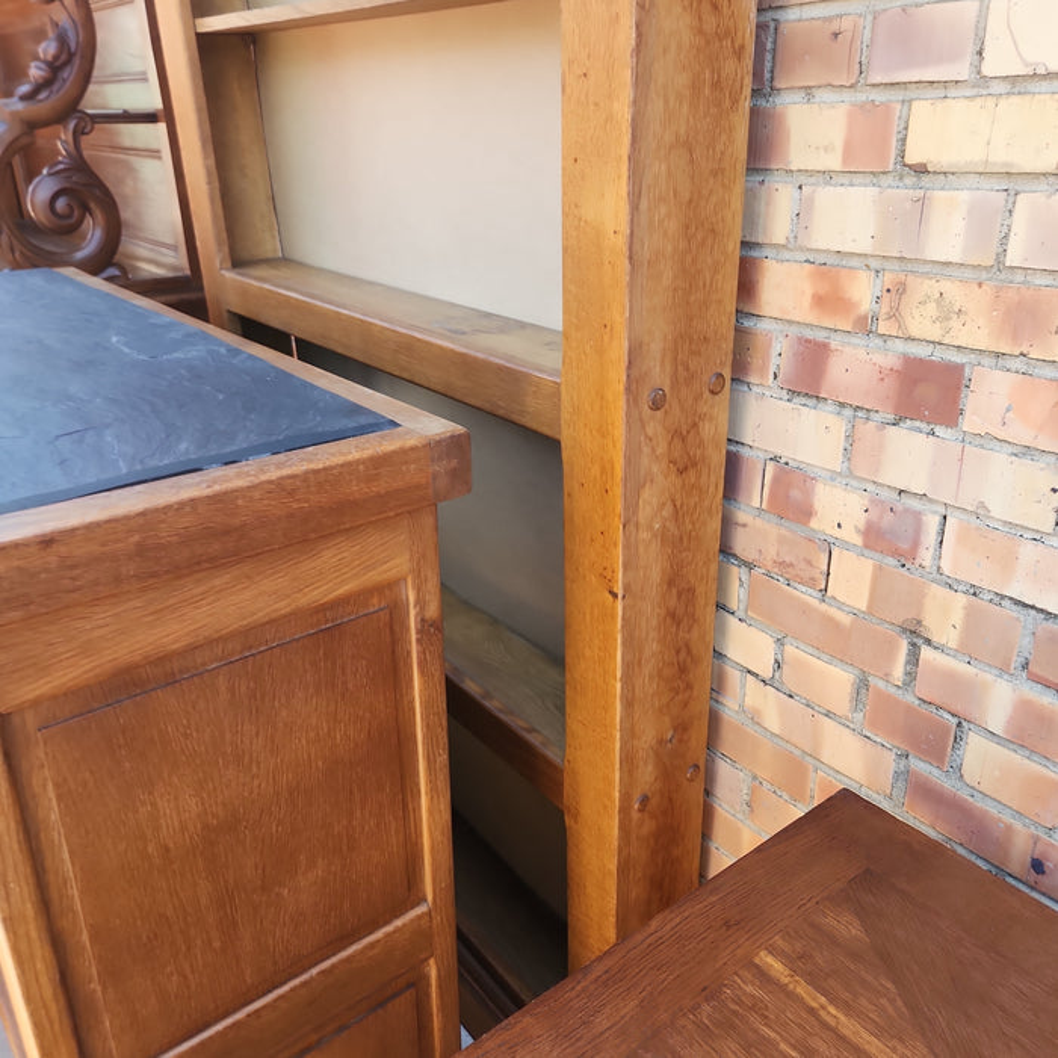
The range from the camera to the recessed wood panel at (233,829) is 1.55 m.
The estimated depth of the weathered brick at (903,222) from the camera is 1.52 m.
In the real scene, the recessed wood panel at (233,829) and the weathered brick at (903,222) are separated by 0.92 m, point to point.
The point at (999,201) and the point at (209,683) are 0.90 m apart.
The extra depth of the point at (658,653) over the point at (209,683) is 0.26 m.
